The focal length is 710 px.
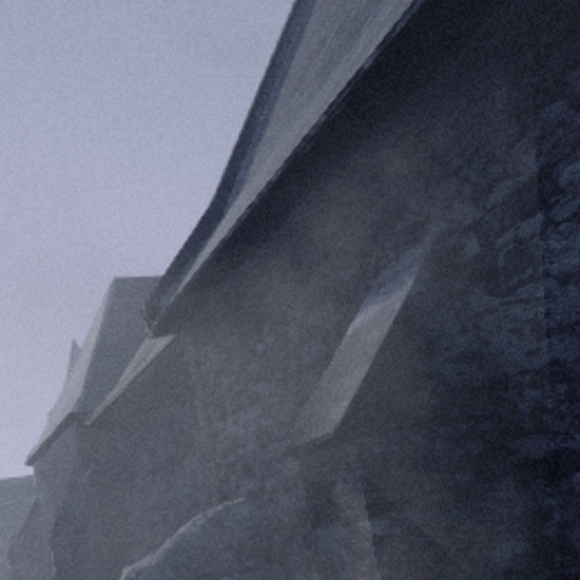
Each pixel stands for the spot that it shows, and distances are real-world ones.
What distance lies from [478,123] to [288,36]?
7.65 m

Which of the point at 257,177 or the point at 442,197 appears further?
the point at 257,177

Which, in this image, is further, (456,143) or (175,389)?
(175,389)

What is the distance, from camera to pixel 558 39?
395 centimetres

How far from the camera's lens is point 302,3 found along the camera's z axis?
1179 cm

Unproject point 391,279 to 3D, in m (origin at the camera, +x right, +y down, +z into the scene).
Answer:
(0.62, -0.05, 4.88)

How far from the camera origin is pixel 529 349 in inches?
163

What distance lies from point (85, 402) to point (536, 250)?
13.5 meters

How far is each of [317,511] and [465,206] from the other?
201 cm

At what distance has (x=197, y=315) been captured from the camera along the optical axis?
832cm

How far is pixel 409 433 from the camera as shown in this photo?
4.06m

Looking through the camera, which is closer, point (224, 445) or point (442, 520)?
point (442, 520)

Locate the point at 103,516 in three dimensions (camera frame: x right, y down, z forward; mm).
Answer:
(-4145, 5008, 15025)

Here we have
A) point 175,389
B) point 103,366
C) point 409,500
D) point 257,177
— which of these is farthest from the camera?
point 103,366

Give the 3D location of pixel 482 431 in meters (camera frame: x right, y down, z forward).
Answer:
(1.05, 0.82, 4.29)

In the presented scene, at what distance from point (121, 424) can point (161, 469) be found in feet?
7.92

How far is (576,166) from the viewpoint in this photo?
387cm

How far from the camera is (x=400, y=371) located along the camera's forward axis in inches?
164

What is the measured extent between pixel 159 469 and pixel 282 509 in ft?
18.5

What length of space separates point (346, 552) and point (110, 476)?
41.4ft

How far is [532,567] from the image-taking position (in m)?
4.10

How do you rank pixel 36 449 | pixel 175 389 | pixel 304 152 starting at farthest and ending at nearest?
pixel 36 449 > pixel 175 389 > pixel 304 152

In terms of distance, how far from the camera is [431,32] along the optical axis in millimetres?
4362
